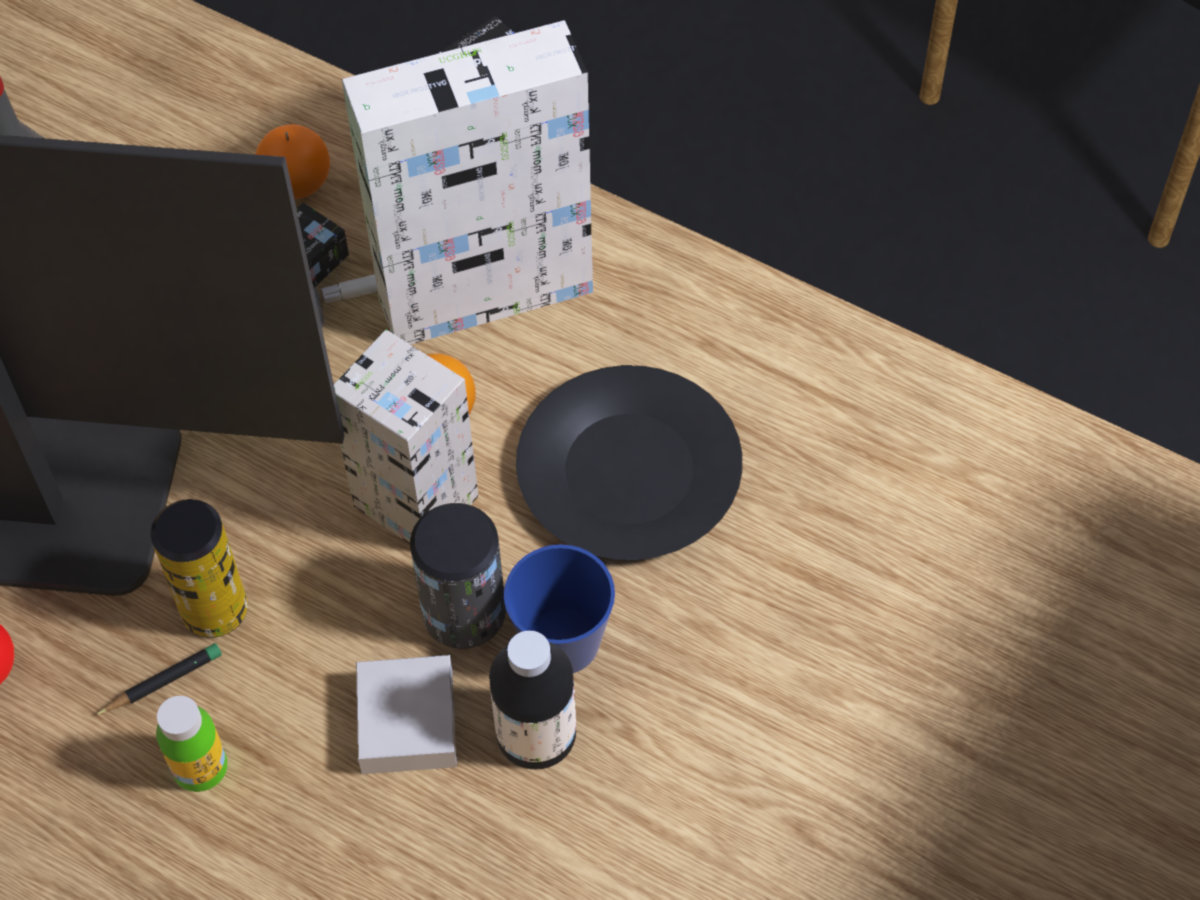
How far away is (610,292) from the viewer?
1.888 metres

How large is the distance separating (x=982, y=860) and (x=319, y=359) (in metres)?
0.609

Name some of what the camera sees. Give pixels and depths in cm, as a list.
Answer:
- box (404, 434): 160.8 cm
- plug (350, 289): 187.9 cm

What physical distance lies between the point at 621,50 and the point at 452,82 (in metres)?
1.514

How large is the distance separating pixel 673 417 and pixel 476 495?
0.177 metres

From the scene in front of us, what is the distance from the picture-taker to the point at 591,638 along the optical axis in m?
1.640

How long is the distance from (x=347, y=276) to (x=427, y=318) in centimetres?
10.5

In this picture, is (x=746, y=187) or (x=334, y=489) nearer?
(x=334, y=489)

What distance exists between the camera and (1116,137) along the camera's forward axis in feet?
9.926

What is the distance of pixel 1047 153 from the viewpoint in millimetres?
3012

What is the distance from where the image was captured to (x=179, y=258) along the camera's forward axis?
1469 mm

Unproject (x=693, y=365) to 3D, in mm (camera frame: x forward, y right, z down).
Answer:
(1848, 79, -71)

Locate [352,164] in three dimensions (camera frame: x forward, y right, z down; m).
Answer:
(1.964, -0.222, -0.256)

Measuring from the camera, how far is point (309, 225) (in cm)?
188.1

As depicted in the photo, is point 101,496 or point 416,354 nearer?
point 416,354

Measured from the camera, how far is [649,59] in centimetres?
310.8

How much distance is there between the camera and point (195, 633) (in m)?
1.717

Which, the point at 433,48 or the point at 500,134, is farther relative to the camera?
the point at 433,48
